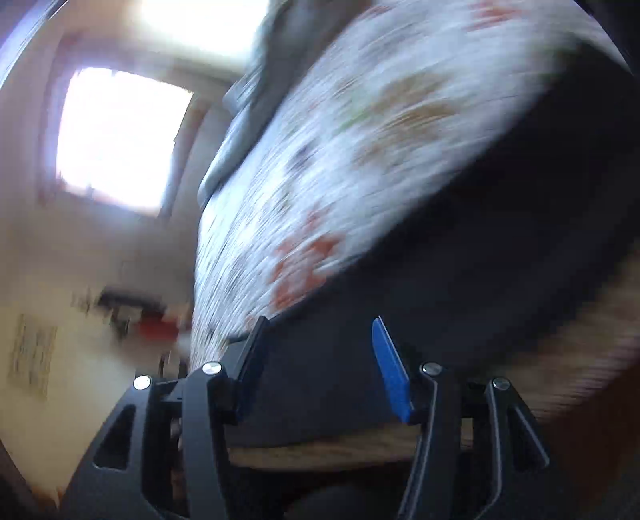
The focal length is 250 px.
Which sits in front relative to the camera, the surface at <333, 329> or the surface at <222, 309>?
Answer: the surface at <333, 329>
Of the two, the surface at <147, 230> and the surface at <208, 336>, which one is farther back?
Answer: the surface at <147, 230>
i need the depth for the surface at <287, 72>
Answer: roughly 62.2 cm
Tell me the distance from the viewpoint to the surface at <481, 342>.
Answer: roughly 11.8 cm
Work out how far the surface at <211, 380> is from the camera's viewpoint.
Answer: roughly 6.8 cm
